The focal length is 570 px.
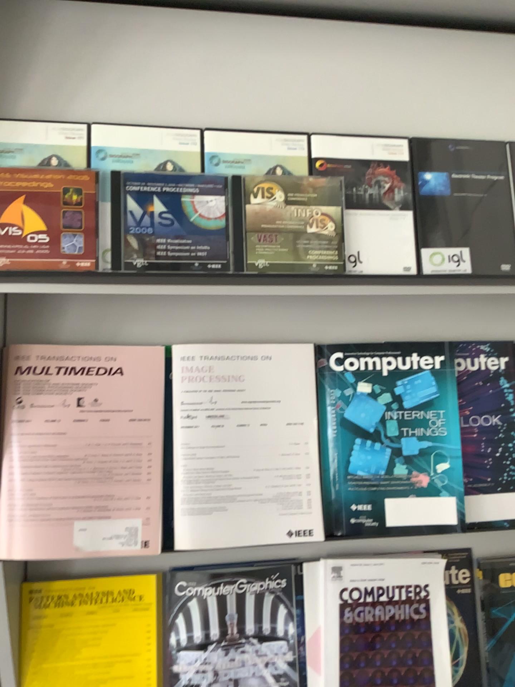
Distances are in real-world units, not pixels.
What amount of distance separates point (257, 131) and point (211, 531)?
531mm

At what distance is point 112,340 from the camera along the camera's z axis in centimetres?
82

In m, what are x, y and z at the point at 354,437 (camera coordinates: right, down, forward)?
(0.14, 0.15, 0.83)

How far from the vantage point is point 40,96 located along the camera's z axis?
2.32 feet

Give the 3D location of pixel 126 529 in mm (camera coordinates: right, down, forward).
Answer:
(-172, 254, 751)

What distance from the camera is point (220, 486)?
30.6 inches

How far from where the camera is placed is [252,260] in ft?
2.27

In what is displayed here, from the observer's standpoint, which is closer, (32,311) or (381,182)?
(381,182)

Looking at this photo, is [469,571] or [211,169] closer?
[211,169]

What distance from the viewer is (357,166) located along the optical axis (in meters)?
0.74

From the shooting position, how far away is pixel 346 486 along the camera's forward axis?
817 mm

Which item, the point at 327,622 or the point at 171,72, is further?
the point at 327,622

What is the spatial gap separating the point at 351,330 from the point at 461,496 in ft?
0.96

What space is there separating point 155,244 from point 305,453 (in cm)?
36

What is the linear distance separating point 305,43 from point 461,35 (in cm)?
23

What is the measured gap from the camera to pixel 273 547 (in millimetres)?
917

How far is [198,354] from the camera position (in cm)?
80

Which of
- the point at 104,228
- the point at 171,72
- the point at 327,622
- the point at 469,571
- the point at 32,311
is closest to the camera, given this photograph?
the point at 104,228

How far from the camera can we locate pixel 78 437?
76cm

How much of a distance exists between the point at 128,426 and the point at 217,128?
1.35ft

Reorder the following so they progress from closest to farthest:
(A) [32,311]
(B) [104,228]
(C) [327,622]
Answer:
(B) [104,228], (A) [32,311], (C) [327,622]

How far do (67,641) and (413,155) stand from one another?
863 millimetres

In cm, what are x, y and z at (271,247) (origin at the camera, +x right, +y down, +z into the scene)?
(2, -11, 69)
